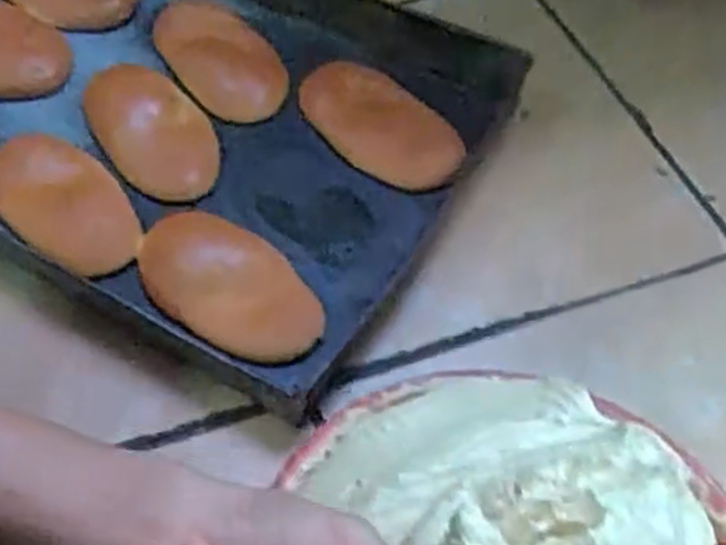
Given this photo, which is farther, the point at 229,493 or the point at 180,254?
the point at 180,254

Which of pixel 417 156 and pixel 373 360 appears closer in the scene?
pixel 373 360

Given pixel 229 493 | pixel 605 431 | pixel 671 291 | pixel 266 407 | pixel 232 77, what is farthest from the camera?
pixel 232 77

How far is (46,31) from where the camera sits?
941mm

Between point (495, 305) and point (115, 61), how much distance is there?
1.553 ft

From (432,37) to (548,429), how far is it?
19.25 inches

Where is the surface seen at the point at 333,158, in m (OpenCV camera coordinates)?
(-0.031, -0.109, 0.864)

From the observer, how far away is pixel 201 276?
0.752 meters

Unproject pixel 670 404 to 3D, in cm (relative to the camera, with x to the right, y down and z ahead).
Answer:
(23.4, 10.4, 73.8)

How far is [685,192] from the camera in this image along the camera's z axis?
86.4 centimetres

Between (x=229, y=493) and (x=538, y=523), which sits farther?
(x=538, y=523)

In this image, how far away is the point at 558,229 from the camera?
82.9 cm

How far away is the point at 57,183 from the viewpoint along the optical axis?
2.663 feet

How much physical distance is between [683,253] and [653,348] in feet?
0.338

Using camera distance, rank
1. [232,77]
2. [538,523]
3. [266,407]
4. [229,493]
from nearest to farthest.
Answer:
1. [229,493]
2. [538,523]
3. [266,407]
4. [232,77]

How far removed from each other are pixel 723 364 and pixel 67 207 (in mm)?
573

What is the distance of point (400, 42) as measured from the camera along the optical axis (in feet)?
3.014

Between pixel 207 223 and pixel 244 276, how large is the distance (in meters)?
0.076

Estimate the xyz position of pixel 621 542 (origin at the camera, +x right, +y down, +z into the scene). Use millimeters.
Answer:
(125, 134, 463)

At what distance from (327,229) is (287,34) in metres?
0.262

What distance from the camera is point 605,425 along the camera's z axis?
564mm

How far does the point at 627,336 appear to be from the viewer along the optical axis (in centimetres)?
77.5

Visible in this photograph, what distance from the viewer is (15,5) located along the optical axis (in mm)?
951
